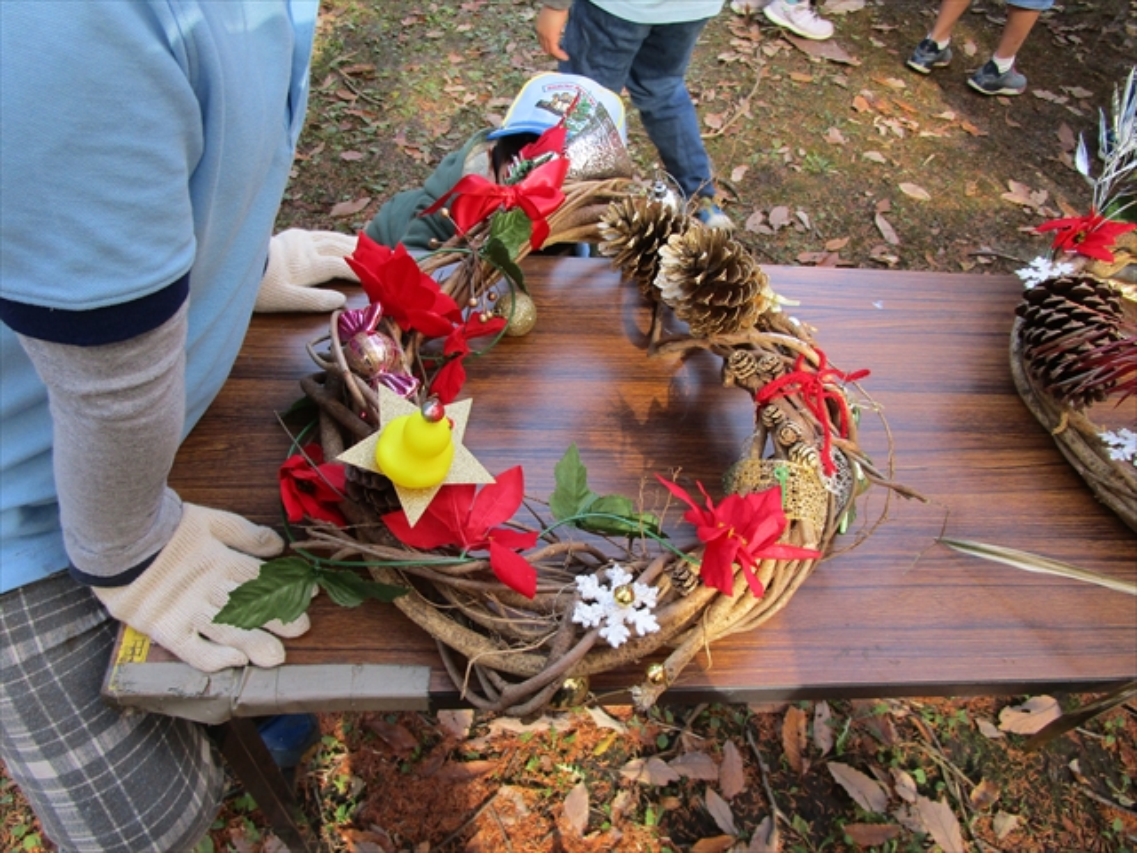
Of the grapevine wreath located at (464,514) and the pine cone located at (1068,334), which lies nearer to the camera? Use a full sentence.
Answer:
Of the grapevine wreath located at (464,514) and the pine cone located at (1068,334), nearest the camera position is the grapevine wreath.
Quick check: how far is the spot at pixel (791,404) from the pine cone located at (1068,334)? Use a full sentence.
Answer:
Going straight from the spot at pixel (791,404) to the pine cone located at (1068,334) covers 27.8cm.
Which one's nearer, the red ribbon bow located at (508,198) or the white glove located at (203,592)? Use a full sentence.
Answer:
Comparing the red ribbon bow located at (508,198) and the white glove located at (203,592), the smaller distance from the camera belongs to the white glove.
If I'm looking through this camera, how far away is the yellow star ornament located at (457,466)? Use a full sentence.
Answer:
From the viewpoint of this photo, the yellow star ornament located at (457,466) is 66.8cm away.
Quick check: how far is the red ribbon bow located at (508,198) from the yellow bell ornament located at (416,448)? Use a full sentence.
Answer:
The distance from the red ribbon bow located at (508,198) to the yellow bell ornament located at (416,448) is 28.6cm.
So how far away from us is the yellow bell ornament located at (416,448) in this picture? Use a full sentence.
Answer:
In camera coordinates, the yellow bell ornament located at (416,448) has a depth of 63.3cm.
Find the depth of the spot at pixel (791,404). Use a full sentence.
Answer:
The camera sees the spot at pixel (791,404) at a depth of 79.0cm.
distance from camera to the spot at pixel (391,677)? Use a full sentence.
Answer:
Looking through the camera, the spot at pixel (391,677) is about 69.8cm away.
